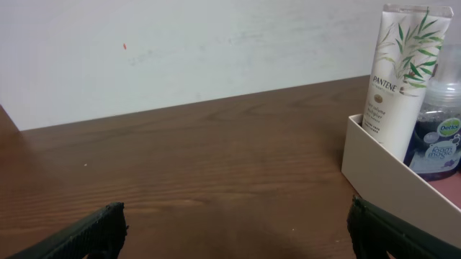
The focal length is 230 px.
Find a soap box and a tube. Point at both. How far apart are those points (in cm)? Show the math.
Soap box: pixel (386, 183), depth ≈ 23.4 cm
Tube: pixel (413, 24), depth ≈ 19.9 cm
Gap in the image plane ≈ 14.5 cm
Depth gap = 23.4 - 19.9 = 3.5 cm
Straight-line distance = √(gap in the image plane² + depth gap²) = √(14.5² + 3.5²) = 14.9 cm
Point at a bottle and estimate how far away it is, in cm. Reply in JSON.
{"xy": [433, 155], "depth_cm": 27.4}
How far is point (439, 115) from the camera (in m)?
0.251
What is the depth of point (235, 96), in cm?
62.2
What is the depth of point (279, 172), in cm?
35.4
